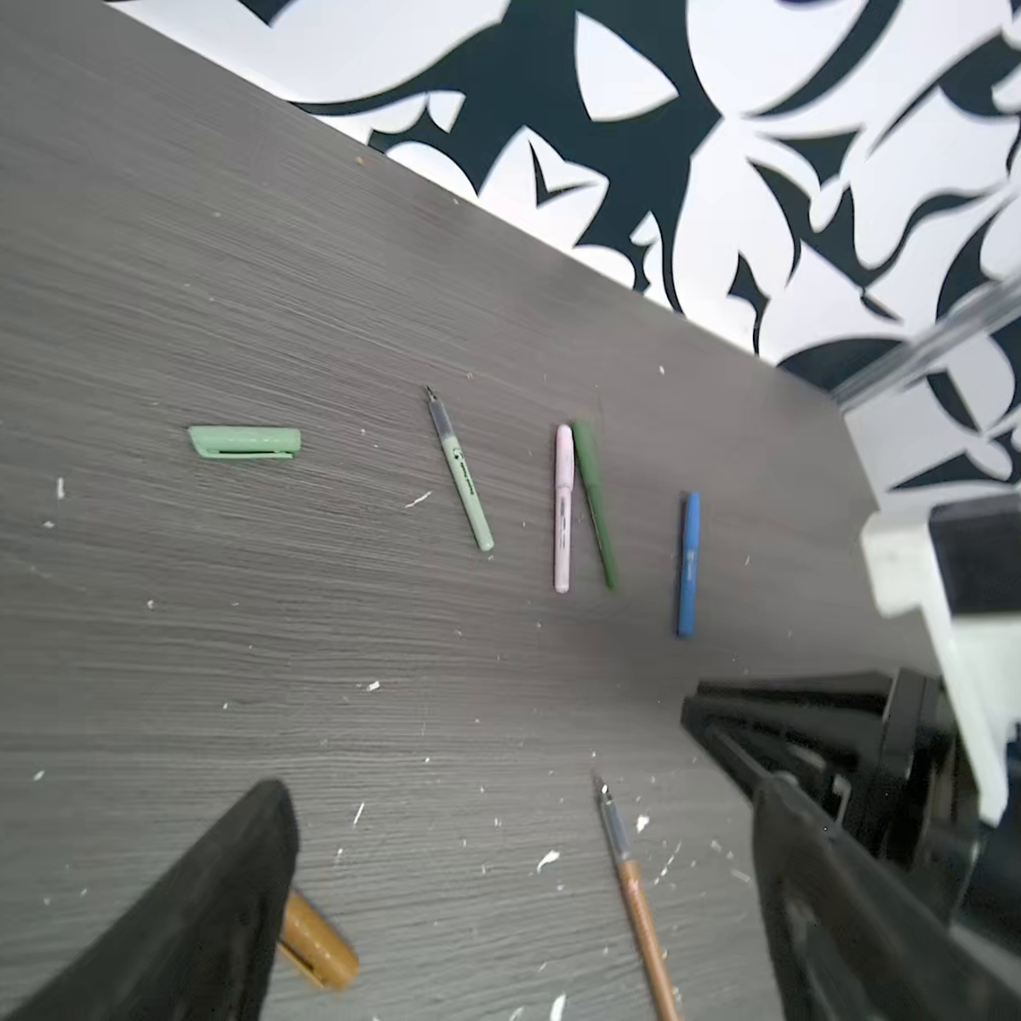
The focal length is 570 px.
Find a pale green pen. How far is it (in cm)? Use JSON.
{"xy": [435, 406], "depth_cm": 42.0}
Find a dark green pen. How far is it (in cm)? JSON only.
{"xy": [582, 427], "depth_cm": 49.4}
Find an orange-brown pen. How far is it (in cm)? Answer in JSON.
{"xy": [627, 866], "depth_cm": 34.0}
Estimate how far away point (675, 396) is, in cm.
62.4
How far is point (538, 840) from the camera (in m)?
0.323
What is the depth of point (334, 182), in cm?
47.8
